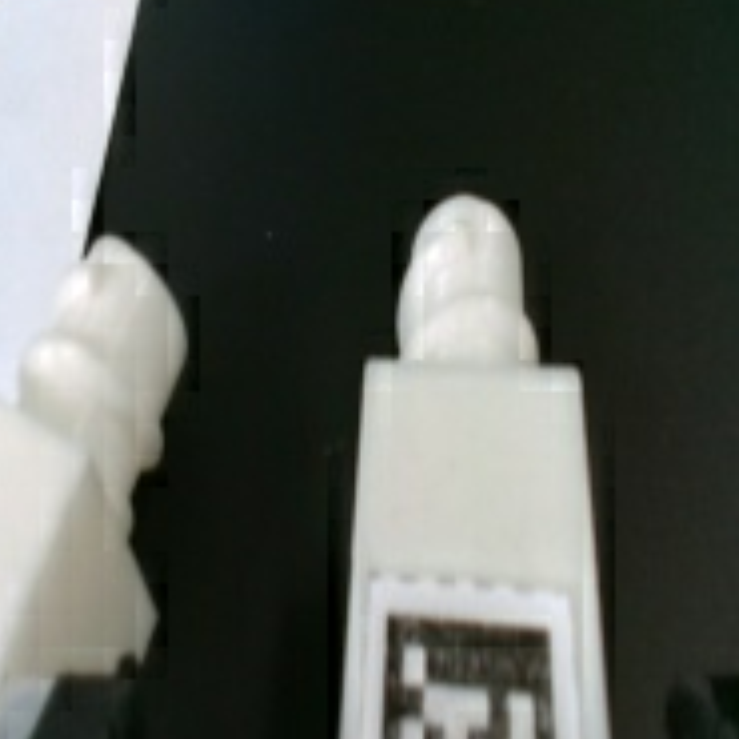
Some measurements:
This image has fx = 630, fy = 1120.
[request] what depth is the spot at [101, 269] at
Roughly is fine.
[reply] 4 inches.
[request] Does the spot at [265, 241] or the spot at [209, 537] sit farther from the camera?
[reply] The spot at [265, 241].
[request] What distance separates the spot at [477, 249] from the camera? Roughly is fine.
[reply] 4 inches.
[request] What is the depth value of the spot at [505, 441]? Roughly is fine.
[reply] 3 inches.
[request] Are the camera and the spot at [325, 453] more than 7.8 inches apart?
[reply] No.
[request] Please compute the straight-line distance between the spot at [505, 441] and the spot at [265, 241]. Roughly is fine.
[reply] 3 inches.
